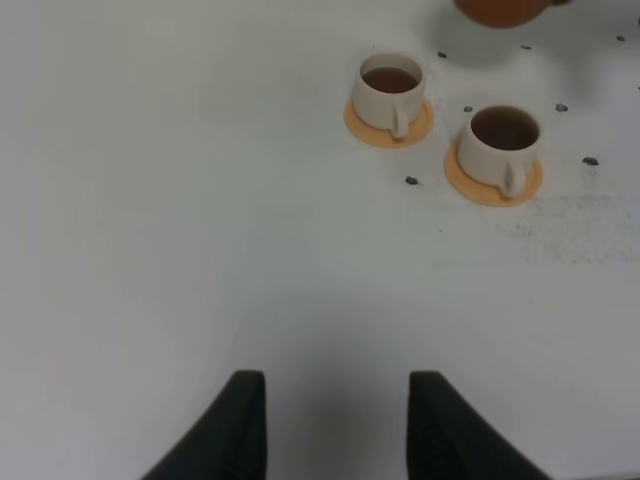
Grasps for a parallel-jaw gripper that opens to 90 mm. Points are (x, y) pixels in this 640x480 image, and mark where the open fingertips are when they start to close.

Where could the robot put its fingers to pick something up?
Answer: [[340, 90], [437, 97]]

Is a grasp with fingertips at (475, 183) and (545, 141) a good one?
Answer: Yes

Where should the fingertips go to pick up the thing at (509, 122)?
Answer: [[446, 140], [548, 165]]

